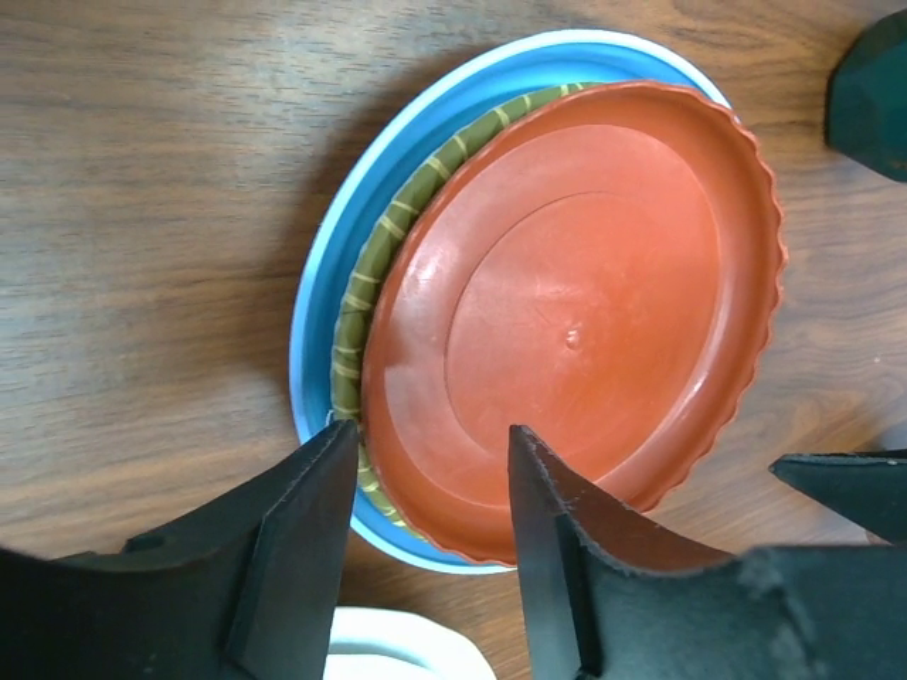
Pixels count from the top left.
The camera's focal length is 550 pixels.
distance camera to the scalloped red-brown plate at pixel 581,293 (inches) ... 7.7
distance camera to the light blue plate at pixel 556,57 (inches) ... 6.2
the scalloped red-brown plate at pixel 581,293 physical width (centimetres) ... 16.8
